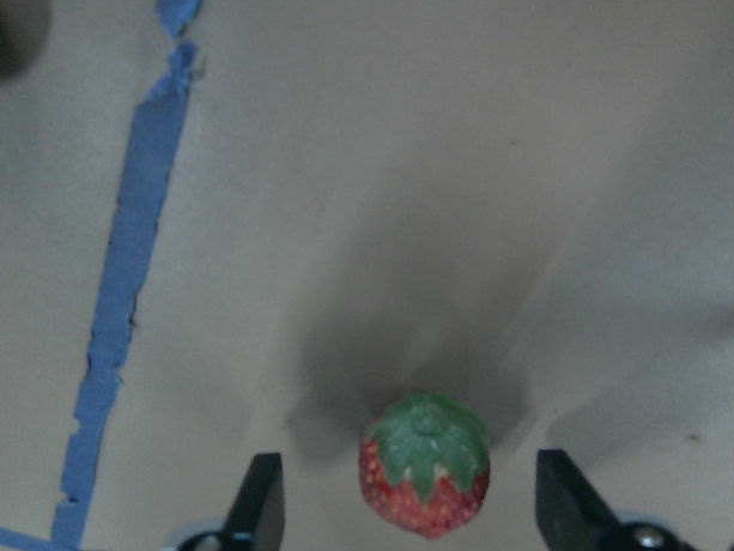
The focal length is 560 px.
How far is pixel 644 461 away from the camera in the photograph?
15.2 cm

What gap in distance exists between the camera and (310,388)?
0.473 feet

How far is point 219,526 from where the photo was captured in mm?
173

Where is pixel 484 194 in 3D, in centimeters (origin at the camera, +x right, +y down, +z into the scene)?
(2.4, -1.7, 11.6)

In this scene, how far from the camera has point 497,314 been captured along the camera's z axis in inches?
5.14

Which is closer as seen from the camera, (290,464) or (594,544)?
(594,544)

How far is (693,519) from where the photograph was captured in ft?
0.534

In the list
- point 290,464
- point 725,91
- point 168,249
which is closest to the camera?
point 725,91

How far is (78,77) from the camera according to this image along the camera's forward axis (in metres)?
0.108

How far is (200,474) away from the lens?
0.533ft

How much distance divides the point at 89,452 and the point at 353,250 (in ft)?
0.335

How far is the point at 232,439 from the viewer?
0.155 meters

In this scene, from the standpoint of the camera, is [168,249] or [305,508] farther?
[305,508]

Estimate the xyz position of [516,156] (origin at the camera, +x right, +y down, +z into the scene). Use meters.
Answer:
(0.030, -0.024, 0.112)

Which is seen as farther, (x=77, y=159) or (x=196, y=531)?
(x=196, y=531)

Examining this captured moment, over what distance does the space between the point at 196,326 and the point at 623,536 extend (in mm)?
103

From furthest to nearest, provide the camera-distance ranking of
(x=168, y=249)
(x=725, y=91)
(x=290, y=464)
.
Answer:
(x=290, y=464) → (x=168, y=249) → (x=725, y=91)

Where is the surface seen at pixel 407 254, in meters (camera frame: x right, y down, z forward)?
(0.009, -0.005, 0.124)

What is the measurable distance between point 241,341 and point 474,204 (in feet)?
0.215

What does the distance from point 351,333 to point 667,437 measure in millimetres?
89

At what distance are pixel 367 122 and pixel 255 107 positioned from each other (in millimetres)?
22

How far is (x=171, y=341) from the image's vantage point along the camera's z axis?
0.455 feet
